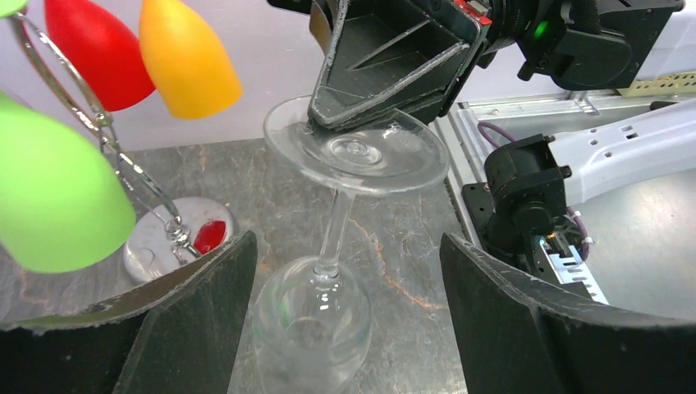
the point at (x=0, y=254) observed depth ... 18.8 inches
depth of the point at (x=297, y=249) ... 18.5 inches
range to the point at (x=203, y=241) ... 18.2 inches
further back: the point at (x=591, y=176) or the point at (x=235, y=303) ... The point at (x=591, y=176)
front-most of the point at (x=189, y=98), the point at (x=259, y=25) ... The point at (x=189, y=98)
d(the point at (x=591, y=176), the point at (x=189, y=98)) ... 15.6 inches
